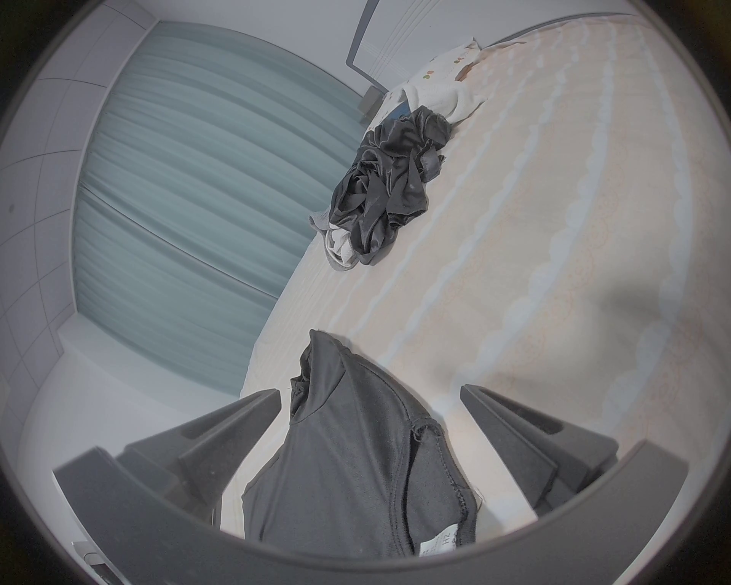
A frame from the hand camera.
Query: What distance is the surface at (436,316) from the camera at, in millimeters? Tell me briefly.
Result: The surface at (436,316) lies at roughly 165 mm from the camera.
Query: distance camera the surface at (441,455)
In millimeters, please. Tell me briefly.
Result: Measured from the camera, the surface at (441,455) is 100 mm away.
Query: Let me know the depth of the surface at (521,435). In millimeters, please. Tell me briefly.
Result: The surface at (521,435) lies at roughly 44 mm from the camera.
